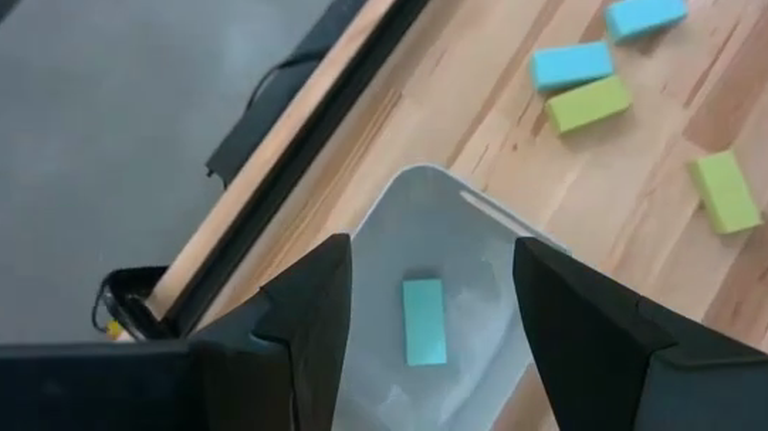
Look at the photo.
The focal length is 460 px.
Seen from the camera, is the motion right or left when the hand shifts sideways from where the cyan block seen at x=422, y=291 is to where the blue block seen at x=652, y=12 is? right
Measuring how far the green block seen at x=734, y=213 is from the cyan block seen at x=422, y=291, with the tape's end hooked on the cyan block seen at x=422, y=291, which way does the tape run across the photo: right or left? right
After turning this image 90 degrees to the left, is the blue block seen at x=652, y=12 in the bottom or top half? top
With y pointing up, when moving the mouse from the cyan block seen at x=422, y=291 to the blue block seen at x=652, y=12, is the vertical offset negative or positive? positive
